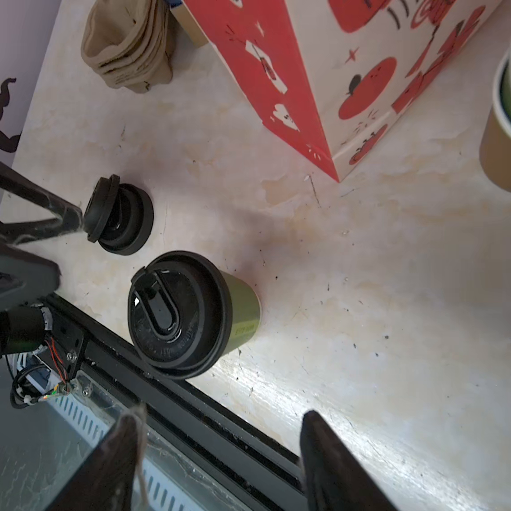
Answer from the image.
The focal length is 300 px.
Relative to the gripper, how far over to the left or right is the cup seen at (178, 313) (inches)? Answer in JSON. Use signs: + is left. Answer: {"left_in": 1}
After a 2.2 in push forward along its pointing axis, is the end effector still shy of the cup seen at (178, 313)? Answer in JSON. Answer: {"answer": true}
